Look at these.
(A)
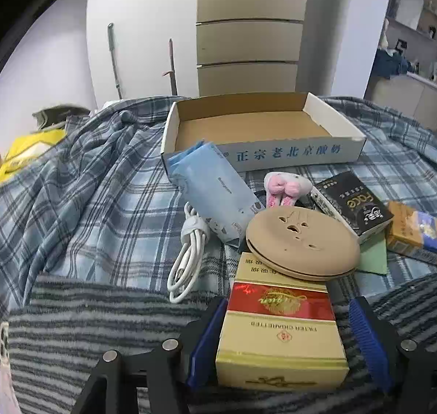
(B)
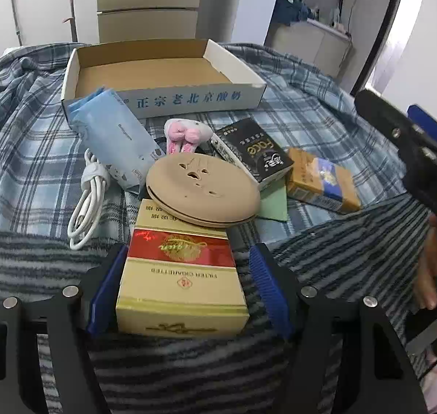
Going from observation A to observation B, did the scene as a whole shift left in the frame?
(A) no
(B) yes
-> B
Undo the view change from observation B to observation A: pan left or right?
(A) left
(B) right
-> B
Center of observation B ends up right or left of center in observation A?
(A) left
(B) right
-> B
